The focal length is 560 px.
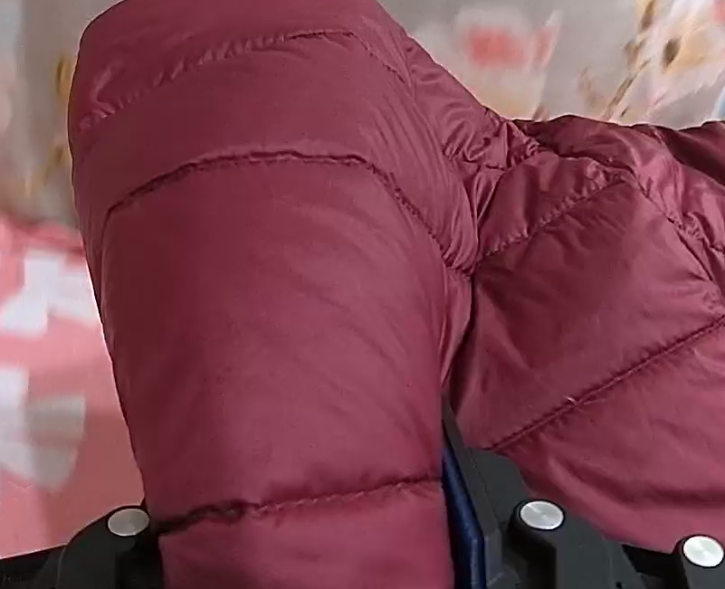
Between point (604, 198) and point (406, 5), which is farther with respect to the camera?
point (406, 5)

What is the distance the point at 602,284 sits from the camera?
125mm

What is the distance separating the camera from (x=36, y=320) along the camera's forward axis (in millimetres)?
373

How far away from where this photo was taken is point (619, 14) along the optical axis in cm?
43.1

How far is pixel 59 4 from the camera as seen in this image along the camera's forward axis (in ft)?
1.035

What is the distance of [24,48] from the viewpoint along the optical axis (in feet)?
1.085

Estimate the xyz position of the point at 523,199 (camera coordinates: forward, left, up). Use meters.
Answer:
(0.143, -0.043, 0.025)

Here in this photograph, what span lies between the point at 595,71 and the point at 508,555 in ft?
1.663

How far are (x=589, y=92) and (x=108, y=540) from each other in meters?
0.540

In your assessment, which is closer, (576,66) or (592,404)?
(592,404)

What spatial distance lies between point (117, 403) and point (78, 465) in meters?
0.057

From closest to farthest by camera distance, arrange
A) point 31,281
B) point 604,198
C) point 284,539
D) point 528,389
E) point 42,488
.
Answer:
point 284,539
point 528,389
point 604,198
point 42,488
point 31,281

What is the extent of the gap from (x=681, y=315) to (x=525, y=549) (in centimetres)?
8.3

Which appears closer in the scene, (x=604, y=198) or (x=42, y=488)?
(x=604, y=198)

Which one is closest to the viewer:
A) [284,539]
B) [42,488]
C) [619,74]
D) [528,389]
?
[284,539]

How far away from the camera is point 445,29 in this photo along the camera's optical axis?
1.274ft

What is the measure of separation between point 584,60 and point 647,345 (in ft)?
1.392

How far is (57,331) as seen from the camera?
0.375 metres

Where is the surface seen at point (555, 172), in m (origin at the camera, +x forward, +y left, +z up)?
(0.149, -0.055, 0.034)

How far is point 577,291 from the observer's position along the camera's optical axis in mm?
124

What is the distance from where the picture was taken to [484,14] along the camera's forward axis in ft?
1.271

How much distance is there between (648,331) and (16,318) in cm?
41.3

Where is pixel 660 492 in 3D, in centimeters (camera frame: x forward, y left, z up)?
(10.5, -6.6, -4.4)
